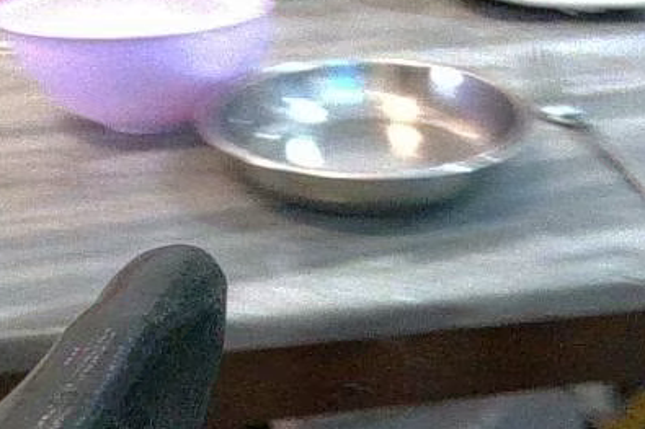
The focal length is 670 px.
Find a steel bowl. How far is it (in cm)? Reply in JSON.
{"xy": [374, 134], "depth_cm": 36.0}
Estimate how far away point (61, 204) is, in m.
0.31
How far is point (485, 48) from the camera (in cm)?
52.8
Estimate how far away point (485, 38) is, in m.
0.55
